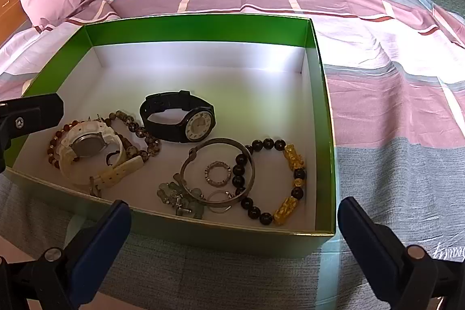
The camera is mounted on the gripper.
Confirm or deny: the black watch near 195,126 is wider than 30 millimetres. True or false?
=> true
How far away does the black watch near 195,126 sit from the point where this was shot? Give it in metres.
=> 0.212 metres
